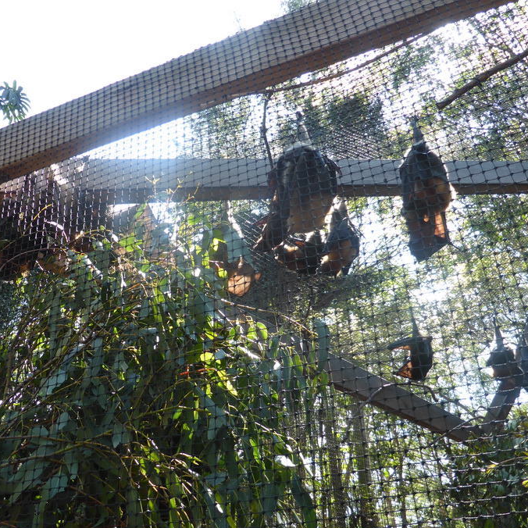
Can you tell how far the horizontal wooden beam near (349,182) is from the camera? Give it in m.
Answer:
About 1.540 m from the camera.
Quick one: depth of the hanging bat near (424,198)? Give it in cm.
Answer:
Depth: 148.3 cm.
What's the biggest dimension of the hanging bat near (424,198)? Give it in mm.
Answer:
It measures roughly 286 mm.
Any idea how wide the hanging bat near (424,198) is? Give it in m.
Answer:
Around 0.101 m, I'd say.
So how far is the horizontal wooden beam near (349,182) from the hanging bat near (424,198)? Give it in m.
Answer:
They're about 0.159 m apart.
